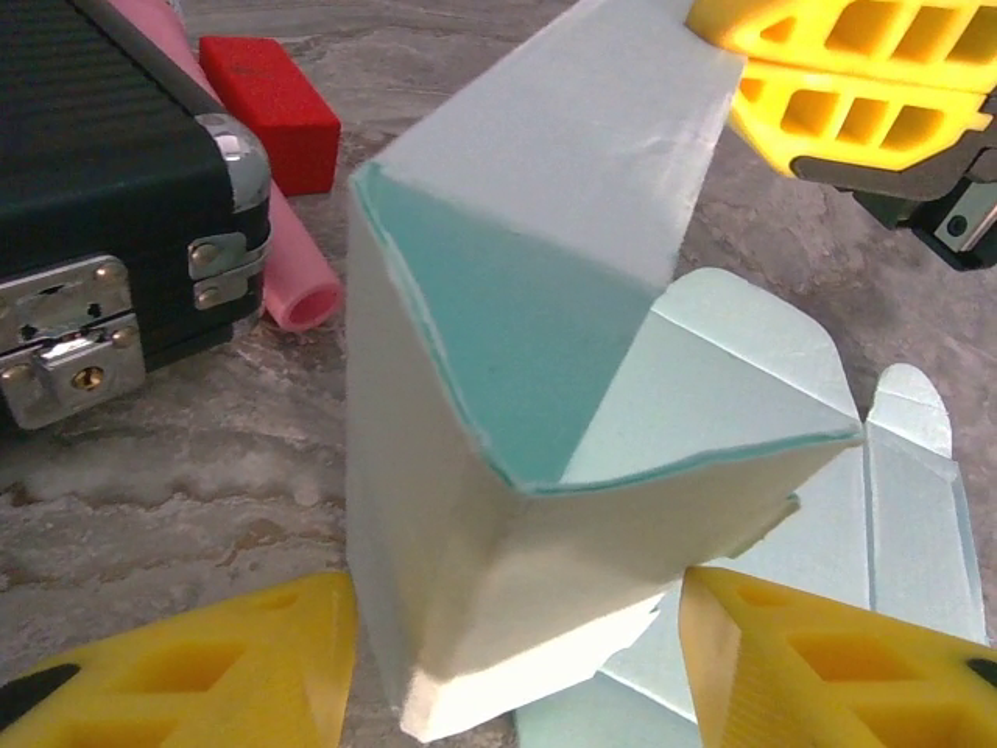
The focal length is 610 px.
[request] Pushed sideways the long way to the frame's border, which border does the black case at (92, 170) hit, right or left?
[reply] right
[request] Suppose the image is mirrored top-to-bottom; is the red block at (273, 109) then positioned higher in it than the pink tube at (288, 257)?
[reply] no
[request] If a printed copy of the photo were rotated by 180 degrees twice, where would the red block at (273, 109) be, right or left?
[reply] left
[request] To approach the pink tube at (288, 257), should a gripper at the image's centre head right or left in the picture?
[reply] left
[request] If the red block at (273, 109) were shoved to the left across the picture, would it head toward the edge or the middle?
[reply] the edge
